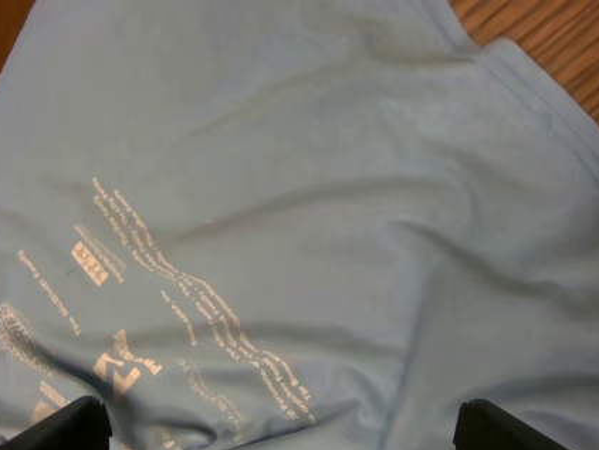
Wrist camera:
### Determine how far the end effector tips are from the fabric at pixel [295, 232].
Approx. 20.8 cm.

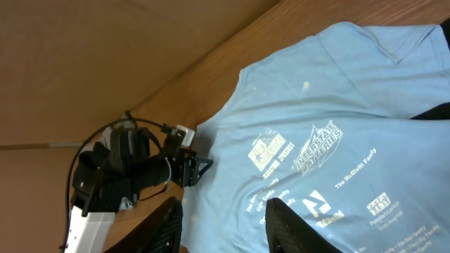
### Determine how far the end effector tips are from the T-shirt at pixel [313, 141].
Approx. 38.8 cm.

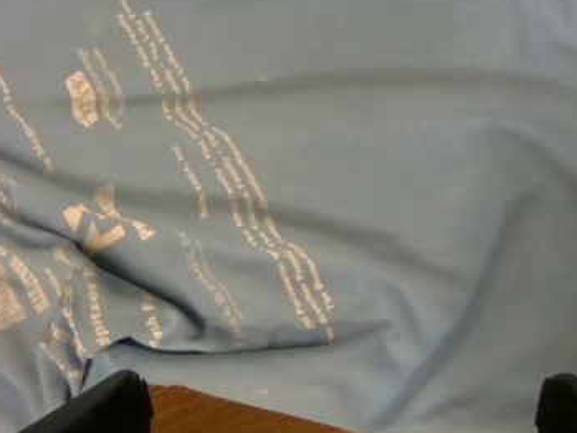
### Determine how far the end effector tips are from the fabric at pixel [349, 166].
Approx. 20.3 cm.

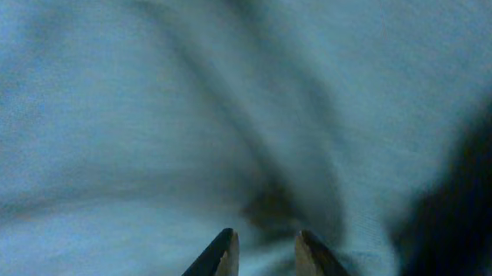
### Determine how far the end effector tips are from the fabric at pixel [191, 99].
Approx. 5.5 cm.

